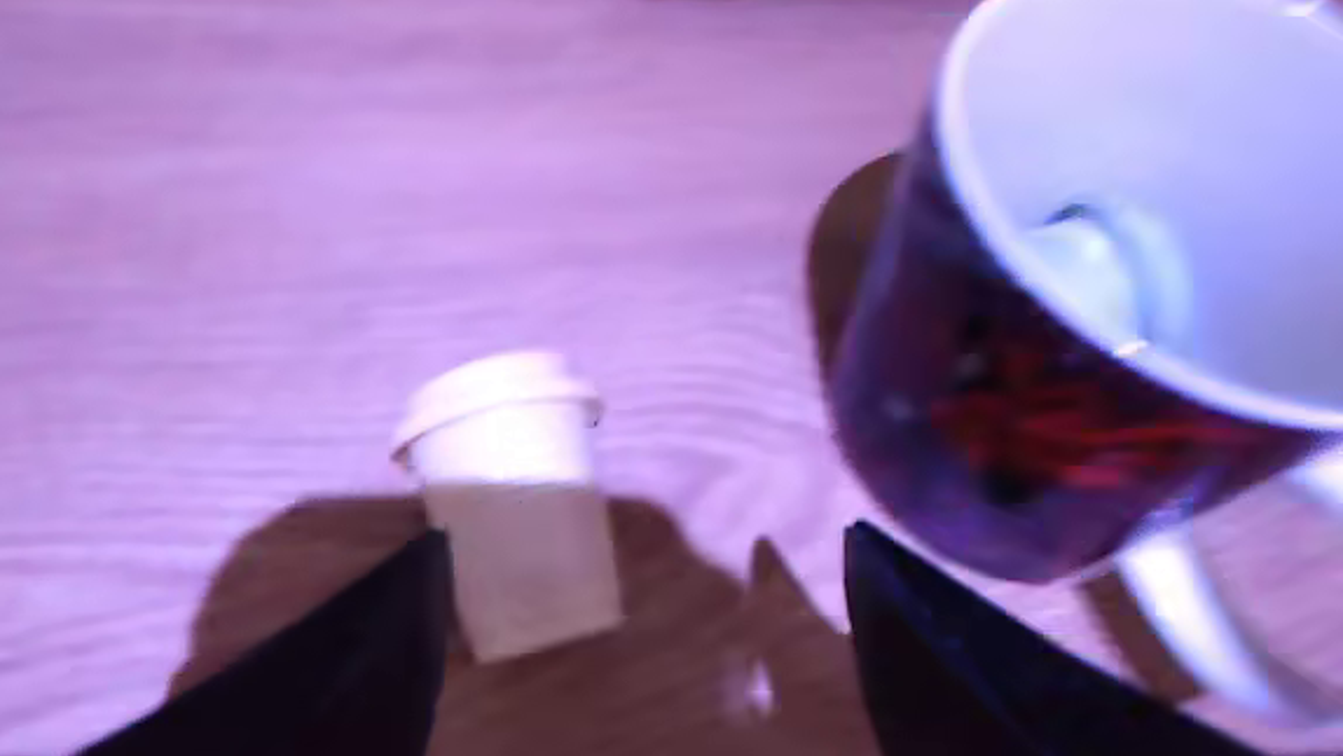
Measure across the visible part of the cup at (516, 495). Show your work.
True span ≈ 4.6 cm
Edges: (478, 362), (558, 641)
Span in the image = √((558 - 478)² + (641 - 362)²) = 290 px
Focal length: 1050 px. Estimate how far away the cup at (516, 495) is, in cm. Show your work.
Depth = focal length · true span / span in the image = 1050 · 4.6 / 290 = 16.7 cm
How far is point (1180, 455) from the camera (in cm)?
13.7
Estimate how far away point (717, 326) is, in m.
0.216
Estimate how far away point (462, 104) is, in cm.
24.1
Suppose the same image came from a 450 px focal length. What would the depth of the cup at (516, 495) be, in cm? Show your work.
Depth = focal length · true span / span in the image = 450 · 4.6 / 290 = 7.1 cm
